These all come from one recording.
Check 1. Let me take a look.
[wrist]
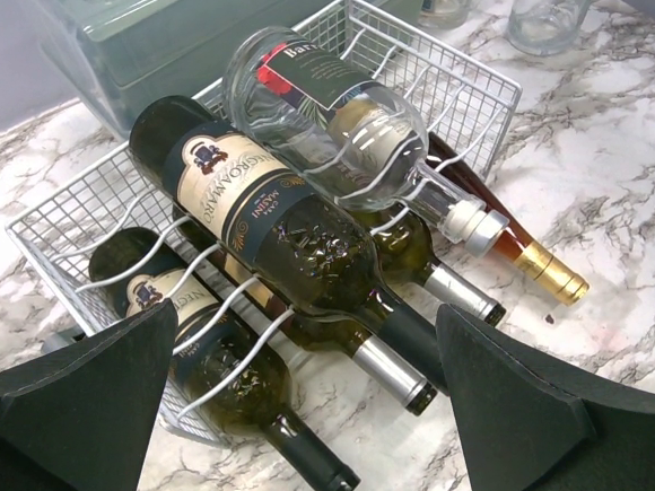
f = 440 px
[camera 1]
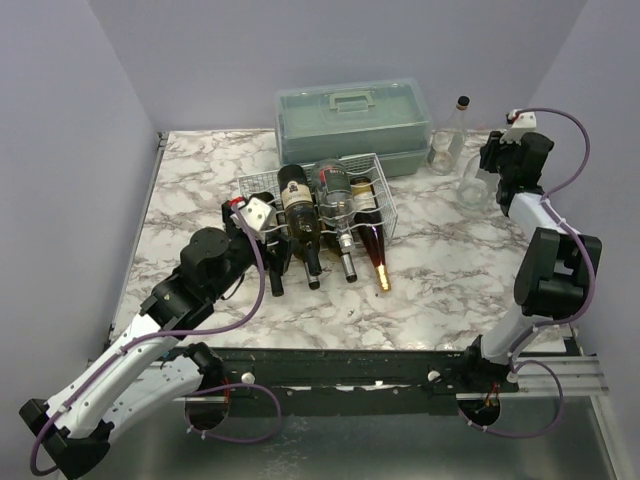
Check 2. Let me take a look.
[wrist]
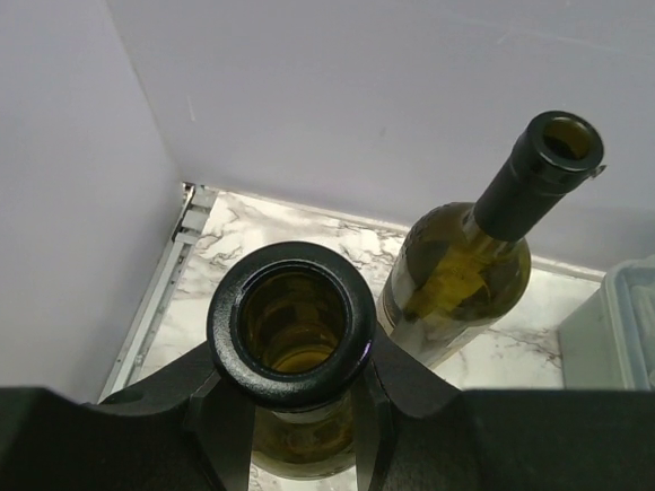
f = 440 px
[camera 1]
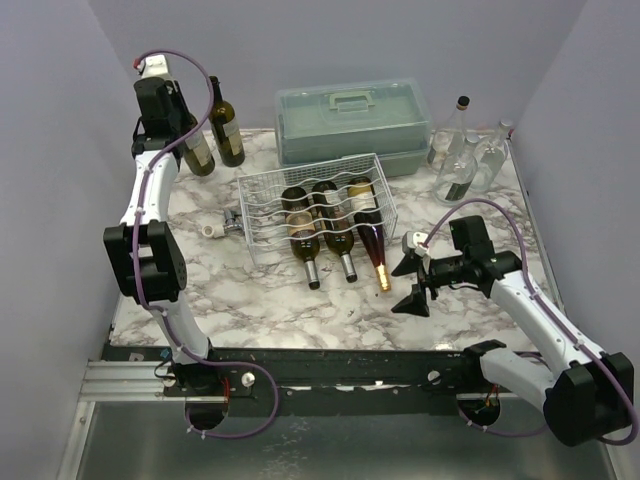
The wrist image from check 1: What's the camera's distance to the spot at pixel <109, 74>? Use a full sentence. The z-distance from the camera to the spot at pixel <109, 74> is 37.1 centimetres.
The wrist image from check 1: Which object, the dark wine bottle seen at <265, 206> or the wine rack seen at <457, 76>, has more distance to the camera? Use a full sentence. In terms of distance to the camera, between the dark wine bottle seen at <265, 206> and the wine rack seen at <457, 76> the larger belongs to the wine rack.
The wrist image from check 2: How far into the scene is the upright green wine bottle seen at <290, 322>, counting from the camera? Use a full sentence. The upright green wine bottle seen at <290, 322> lies at roughly 11.4 centimetres from the camera.
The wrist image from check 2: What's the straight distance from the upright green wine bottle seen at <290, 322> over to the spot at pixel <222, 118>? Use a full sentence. The distance from the upright green wine bottle seen at <290, 322> to the spot at pixel <222, 118> is 33.1 centimetres.
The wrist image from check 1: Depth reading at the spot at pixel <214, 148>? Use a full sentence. Measured from the camera, the spot at pixel <214, 148> is 30.7 centimetres away.
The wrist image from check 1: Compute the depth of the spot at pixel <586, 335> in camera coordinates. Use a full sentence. The range from the camera to the spot at pixel <586, 335> is 41.0 centimetres.
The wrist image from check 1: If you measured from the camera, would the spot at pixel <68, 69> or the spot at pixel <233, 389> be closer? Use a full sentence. Comparing how far the spot at pixel <68, 69> and the spot at pixel <233, 389> are from the camera, the nearer is the spot at pixel <233, 389>.
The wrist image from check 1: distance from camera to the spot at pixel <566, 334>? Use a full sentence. The camera sees the spot at pixel <566, 334> at a depth of 41.1 centimetres.
